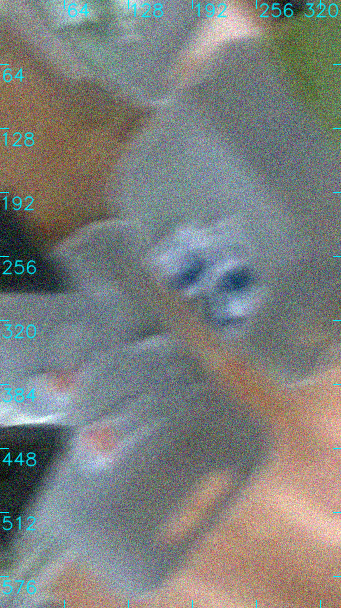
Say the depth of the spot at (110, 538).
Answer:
approximately 0.333 m
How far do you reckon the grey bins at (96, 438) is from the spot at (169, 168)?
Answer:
approximately 0.198 m
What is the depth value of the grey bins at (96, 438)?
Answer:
approximately 0.347 m
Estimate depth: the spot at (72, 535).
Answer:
approximately 0.285 m
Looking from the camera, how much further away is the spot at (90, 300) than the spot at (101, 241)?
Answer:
approximately 0.049 m
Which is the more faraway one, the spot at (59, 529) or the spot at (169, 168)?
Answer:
the spot at (169, 168)
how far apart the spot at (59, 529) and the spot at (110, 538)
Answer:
approximately 0.078 m
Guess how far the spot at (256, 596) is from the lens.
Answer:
approximately 0.447 m
